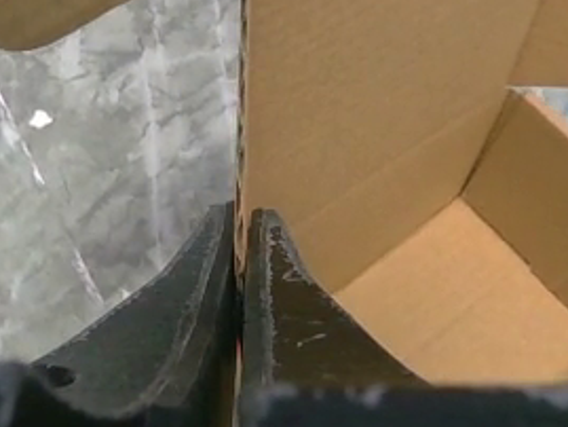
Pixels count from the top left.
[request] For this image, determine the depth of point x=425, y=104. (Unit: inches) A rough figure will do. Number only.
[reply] 8
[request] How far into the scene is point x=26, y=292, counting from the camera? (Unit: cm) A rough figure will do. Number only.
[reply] 24
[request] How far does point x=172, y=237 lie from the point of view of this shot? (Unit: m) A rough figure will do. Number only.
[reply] 0.26
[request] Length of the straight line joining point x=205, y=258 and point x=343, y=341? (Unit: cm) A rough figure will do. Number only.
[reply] 3
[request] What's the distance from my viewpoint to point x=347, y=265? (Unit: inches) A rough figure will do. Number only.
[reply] 10
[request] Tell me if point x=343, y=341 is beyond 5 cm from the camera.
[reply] yes
